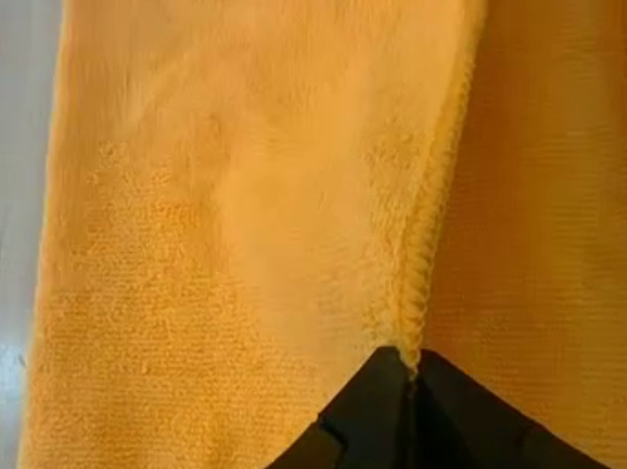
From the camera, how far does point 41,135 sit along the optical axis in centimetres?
25.5

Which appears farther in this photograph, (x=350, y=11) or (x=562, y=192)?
(x=350, y=11)

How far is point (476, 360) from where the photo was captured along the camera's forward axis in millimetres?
147

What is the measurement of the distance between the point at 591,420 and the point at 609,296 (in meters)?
0.031

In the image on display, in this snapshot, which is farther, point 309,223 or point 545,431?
point 309,223

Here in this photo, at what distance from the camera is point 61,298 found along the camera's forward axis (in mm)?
205

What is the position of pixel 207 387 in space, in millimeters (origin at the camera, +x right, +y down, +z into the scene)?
(-32, 46, 179)

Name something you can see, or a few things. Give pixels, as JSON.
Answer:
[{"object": "orange towel", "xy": [406, 309]}]

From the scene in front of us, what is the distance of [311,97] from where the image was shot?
189mm

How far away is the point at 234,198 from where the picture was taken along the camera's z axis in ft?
0.630

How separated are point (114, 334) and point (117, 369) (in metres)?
0.012

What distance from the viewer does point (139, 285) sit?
0.649 feet

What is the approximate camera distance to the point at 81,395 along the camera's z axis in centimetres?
19.1

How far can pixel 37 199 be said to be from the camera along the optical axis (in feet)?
0.817

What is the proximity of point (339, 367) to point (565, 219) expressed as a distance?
72 millimetres

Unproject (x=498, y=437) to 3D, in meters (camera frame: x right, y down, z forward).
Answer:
(0.022, 0.024, 0.068)

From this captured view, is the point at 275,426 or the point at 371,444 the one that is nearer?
the point at 371,444

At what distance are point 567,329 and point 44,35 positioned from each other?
242mm
